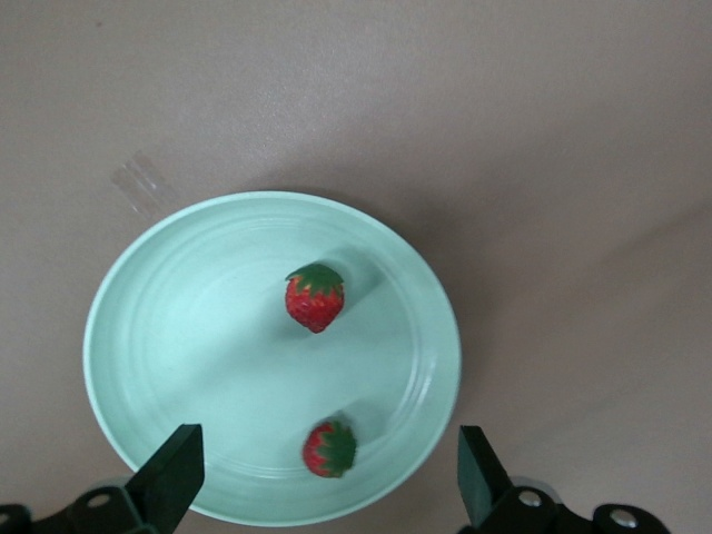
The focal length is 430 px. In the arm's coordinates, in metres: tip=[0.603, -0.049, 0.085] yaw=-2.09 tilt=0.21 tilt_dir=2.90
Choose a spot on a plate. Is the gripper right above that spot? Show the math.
Plate: pixel (168, 323)
Going straight down, the gripper lands at: (332, 336)
Offset right in the picture ≈ -0.090 m
Offset up in the picture ≈ 0.013 m
Picture right, in the arm's axes = (cos(yaw), sin(yaw)) = (cos(-2.09), sin(-2.09)) = (-0.496, -0.868)
Picture up, in the arm's axes = (-sin(yaw), cos(yaw)) = (0.868, -0.496)
Move = offset right × picture right + offset up × picture up = -0.090 × (-0.496, -0.868) + 0.013 × (0.868, -0.496) = (0.056, 0.072) m
Target = tip + move = (0.603, -0.049) + (0.056, 0.072) = (0.659, 0.023) m
Distance to move = √(0.056² + 0.072²) = 0.091 m
Lined up (within 0.02 m)? 0.091 ≥ 0.02, so no
